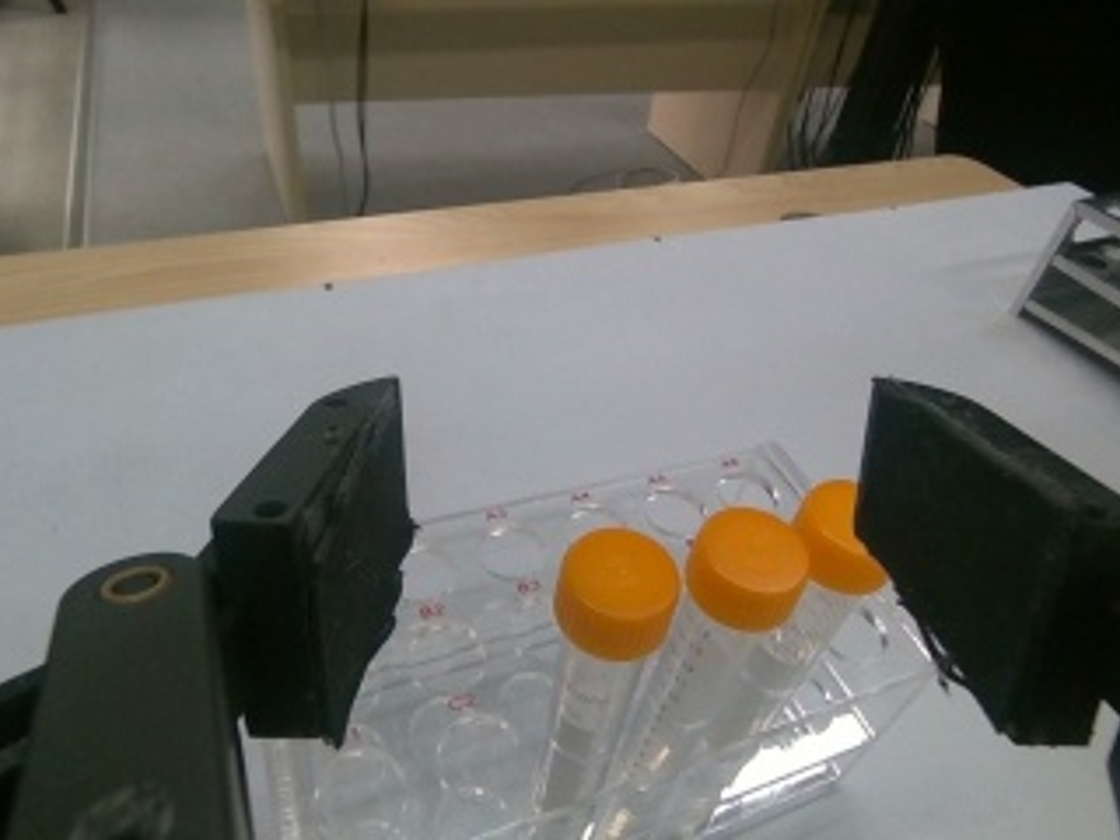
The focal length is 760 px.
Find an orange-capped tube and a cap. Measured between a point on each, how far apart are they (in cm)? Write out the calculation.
Orange-capped tube: at (614, 603), depth ≈ 12.5 cm
Cap: at (848, 568), depth ≈ 14.2 cm
Difference in the image plane ≈ 4.5 cm
Depth difference = 14.2 − 12.5 = 1.7 cm
Distance = √(difference in the image plane² + depth difference²) = √(4.5² + 1.7²) = 4.8 cm
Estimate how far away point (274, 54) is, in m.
1.380
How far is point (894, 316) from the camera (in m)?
0.434
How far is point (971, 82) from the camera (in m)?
1.360
